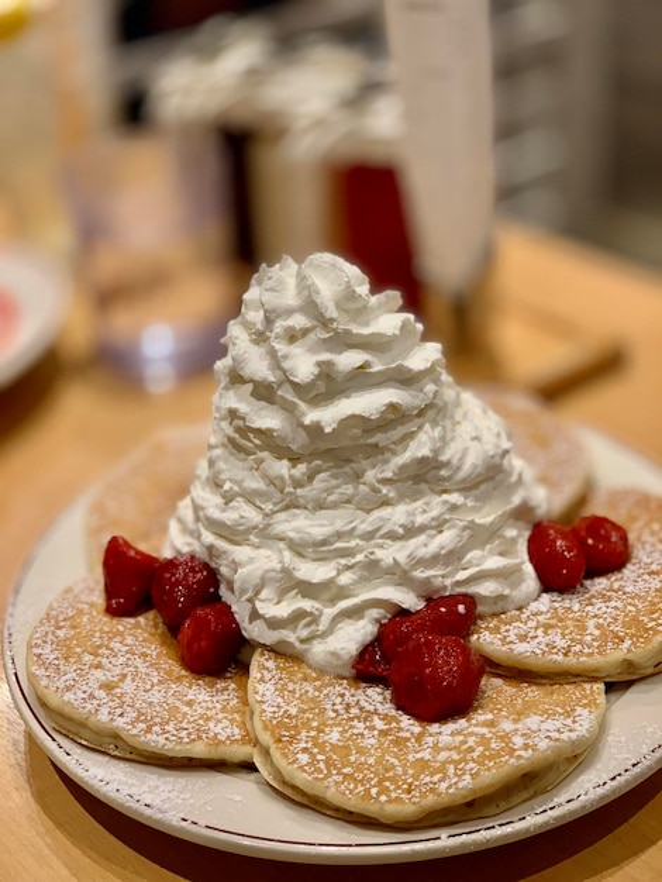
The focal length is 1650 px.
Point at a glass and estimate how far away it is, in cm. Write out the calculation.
Position in the image: (152, 250)
Opposite edges: (144, 131), (164, 388)
Size in the image = √((164 − 144)² + (388 − 131)²) = 258 px
True size ≈ 12.9 cm
Depth = focal length × true size ÷ size in the image = 1650 × 12.9 ÷ 258 = 82.5 cm
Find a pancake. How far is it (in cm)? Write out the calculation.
Position in the image: (409, 751)
Opposite edges: (257, 737), (586, 751)
Size in the image = √((586 − 257)² + (751 − 737)²) = 329 px
True size ≈ 9.4 cm
Depth = focal length × true size ÷ size in the image = 1650 × 9.4 ÷ 329 = 47.1 cm
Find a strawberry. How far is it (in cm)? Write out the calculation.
Position in the image: (435, 676)
Opposite edges: (392, 691), (483, 661)
Size in the image = √((483 − 392)² + (691 − 661)²) = 96 px
True size ≈ 2.8 cm
Depth = focal length × true size ÷ size in the image = 1650 × 2.8 ÷ 96 = 48.1 cm
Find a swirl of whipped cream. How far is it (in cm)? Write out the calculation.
Position in the image: (350, 471)
Opposite edges: (273, 268), (400, 606)
Size in the image = √((400 − 273)² + (606 − 268)²) = 361 px
True size ≈ 11.3 cm
Depth = focal length × true size ÷ size in the image = 1650 × 11.3 ÷ 361 = 51.6 cm
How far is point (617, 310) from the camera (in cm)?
85.0
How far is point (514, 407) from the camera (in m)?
0.66
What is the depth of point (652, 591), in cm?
51.9
